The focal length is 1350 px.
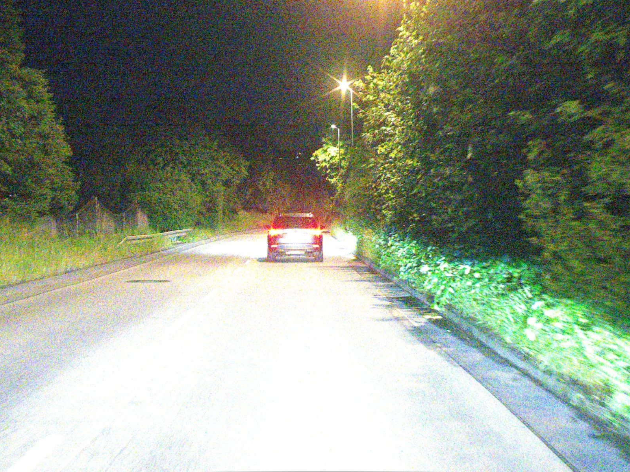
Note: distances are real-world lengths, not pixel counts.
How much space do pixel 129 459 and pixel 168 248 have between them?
144 ft

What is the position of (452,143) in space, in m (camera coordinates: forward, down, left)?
(18.43, -1.25, -1.88)

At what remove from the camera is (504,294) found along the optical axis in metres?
15.9

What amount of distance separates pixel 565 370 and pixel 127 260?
30.1 m

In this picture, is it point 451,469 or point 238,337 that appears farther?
point 238,337

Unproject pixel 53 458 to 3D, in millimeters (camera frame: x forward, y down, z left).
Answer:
(8676, 1424, 1679)

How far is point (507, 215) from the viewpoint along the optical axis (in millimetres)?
15203

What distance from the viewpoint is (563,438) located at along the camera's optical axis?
9.36 meters

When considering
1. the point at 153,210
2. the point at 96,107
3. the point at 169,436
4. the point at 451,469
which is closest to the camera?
the point at 451,469

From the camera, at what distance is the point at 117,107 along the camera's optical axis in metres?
77.7

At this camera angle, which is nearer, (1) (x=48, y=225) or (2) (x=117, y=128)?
(1) (x=48, y=225)

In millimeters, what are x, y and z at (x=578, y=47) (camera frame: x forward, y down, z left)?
(11389, -1588, -2222)

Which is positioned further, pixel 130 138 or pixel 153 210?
pixel 130 138

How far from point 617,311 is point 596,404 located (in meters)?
2.16

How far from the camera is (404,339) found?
16.8 m

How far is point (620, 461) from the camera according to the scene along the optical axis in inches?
335

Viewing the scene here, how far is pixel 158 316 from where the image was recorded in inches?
814

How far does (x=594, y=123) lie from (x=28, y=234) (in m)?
23.7

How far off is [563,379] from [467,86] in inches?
216

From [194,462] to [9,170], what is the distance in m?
24.0

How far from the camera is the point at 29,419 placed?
1027 centimetres

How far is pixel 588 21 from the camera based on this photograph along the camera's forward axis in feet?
36.7

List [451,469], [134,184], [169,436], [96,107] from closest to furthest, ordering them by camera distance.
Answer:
[451,469]
[169,436]
[134,184]
[96,107]
